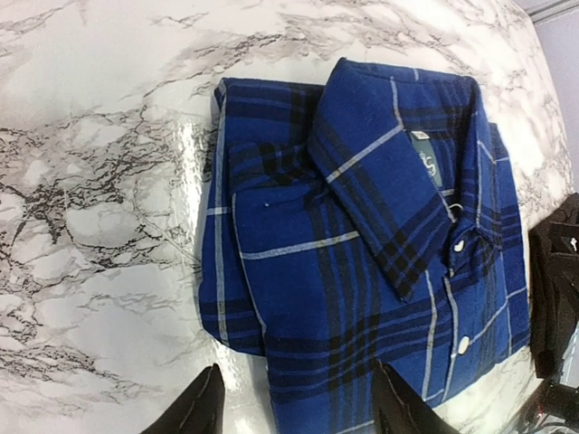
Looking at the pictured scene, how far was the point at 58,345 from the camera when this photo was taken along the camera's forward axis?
120mm

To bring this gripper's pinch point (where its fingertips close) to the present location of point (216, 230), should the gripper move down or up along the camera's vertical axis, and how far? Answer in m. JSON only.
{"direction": "up", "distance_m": 0.050}

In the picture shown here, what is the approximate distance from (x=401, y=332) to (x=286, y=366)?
0.223ft

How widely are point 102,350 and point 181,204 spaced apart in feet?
0.30

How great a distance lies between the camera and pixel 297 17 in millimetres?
182

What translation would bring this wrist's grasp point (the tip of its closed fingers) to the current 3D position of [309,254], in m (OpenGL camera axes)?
(0.006, 0.039, -0.043)

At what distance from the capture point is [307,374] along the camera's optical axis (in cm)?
13.7

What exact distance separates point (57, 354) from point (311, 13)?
0.896 feet

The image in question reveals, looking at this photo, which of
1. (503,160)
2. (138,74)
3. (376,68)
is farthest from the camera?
(503,160)

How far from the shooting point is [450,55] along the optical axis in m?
0.25

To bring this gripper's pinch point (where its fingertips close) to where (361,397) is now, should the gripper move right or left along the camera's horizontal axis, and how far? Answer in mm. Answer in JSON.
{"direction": "right", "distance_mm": 37}

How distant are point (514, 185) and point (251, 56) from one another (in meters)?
0.25

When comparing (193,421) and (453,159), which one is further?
(453,159)

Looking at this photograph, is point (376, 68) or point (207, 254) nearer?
point (207, 254)

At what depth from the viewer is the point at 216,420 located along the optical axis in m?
0.08

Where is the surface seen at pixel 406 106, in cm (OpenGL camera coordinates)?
(6.9, 7.2, -17.1)

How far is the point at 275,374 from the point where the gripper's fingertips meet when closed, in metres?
0.05

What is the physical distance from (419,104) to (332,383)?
0.17 metres

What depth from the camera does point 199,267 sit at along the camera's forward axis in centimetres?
15.5

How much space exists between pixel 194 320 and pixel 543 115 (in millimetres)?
555

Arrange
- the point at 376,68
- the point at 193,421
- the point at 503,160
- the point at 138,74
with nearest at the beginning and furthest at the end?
the point at 193,421
the point at 138,74
the point at 376,68
the point at 503,160

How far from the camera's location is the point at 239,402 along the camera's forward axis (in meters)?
0.16

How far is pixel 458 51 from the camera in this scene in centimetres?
26.1

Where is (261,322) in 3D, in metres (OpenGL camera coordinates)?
(-0.016, -0.046, -0.135)

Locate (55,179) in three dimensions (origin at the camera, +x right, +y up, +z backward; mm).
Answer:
(-124, 23, -123)

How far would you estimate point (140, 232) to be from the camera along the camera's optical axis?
0.468ft
